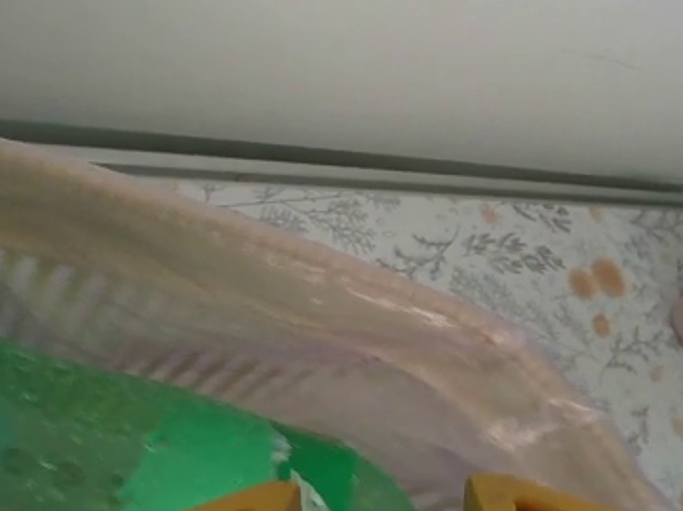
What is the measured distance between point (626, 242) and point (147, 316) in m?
0.64

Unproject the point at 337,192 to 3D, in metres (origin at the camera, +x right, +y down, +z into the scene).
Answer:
(-0.002, -0.045, 0.539)

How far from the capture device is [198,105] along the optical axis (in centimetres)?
50.2

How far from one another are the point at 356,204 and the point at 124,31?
0.660 feet

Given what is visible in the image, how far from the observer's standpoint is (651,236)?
72.1cm

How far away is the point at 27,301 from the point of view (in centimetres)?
12.4

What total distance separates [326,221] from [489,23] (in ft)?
0.57

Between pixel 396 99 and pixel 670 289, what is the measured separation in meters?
0.34

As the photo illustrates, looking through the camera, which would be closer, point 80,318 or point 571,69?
point 80,318

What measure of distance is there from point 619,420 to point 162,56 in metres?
0.43

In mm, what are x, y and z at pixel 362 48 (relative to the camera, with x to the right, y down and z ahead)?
(14, -135, 484)

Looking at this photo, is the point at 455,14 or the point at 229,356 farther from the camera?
the point at 455,14

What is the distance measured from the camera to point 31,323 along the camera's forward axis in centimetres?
12.6

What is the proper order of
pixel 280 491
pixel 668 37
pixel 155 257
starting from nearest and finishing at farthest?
1. pixel 280 491
2. pixel 155 257
3. pixel 668 37

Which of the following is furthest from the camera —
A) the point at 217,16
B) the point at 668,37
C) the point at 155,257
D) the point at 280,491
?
the point at 668,37

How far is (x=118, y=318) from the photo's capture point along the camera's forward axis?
132 mm

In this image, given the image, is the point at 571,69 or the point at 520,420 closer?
the point at 520,420

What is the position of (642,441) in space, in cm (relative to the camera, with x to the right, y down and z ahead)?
(24.0, 14.9, 59.2)

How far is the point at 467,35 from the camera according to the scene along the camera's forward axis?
497mm

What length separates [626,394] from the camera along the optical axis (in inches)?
23.85

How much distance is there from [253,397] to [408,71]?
0.41 metres

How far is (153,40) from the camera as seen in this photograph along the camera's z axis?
1.425 ft

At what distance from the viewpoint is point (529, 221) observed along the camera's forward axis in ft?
2.09
